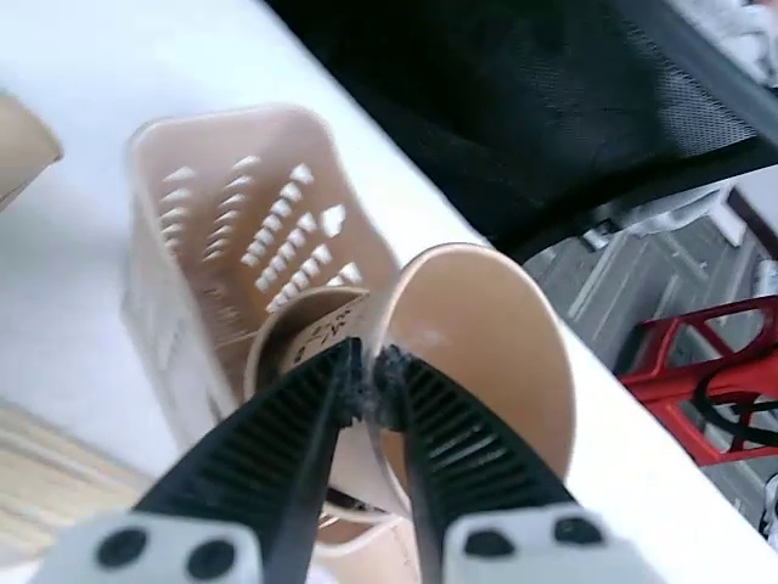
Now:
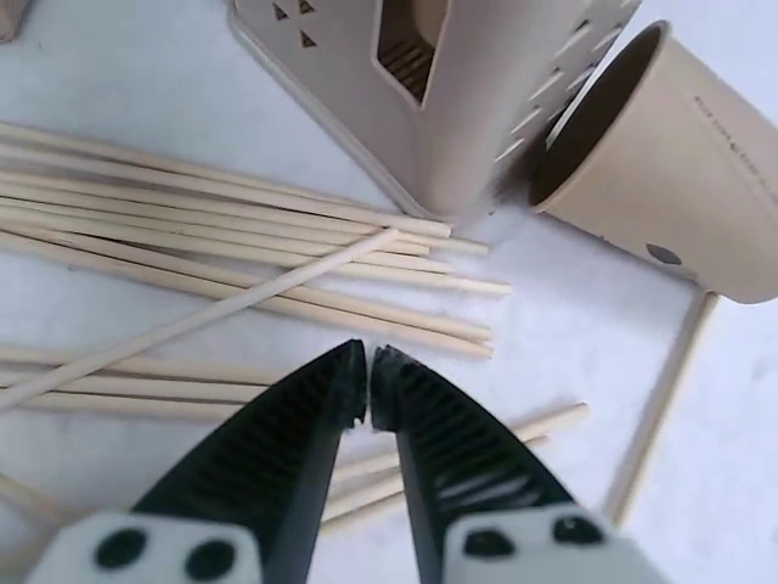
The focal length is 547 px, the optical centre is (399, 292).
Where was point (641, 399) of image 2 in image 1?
out of view
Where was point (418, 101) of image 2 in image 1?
hidden
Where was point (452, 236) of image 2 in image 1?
hidden
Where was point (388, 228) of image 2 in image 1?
hidden
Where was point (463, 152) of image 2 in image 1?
hidden
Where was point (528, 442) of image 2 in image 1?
out of view
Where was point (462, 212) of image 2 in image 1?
hidden
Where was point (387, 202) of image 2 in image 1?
hidden
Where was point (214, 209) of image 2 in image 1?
[45, 473]
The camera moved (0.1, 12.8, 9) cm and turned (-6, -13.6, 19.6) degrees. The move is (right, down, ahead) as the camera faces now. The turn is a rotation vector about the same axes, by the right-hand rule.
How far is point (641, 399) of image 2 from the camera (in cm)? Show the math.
Same point in image 1: out of view, so can't triangulate
Depth ≈ 20.6 cm
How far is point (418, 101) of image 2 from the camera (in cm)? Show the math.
Same point in image 1: hidden, so can't triangulate
Depth ≈ 16.7 cm
